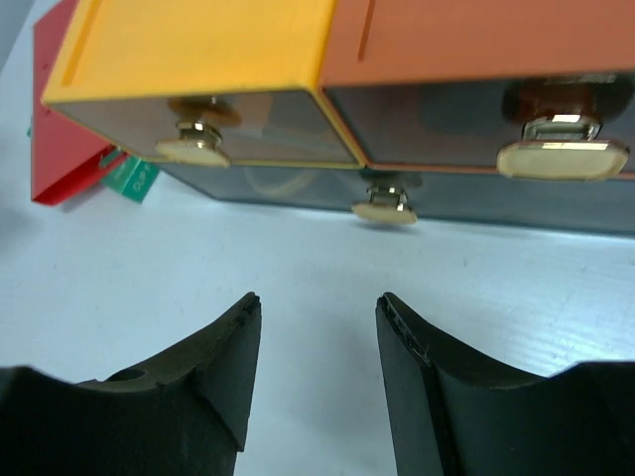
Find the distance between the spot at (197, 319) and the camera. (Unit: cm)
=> 31.8
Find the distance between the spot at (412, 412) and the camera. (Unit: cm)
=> 9.1
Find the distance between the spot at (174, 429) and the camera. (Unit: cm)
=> 6.1
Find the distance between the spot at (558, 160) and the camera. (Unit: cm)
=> 13.3
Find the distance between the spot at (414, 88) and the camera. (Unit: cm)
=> 12.8
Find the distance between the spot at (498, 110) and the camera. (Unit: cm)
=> 13.1
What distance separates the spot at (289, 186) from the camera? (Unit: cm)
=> 26.1
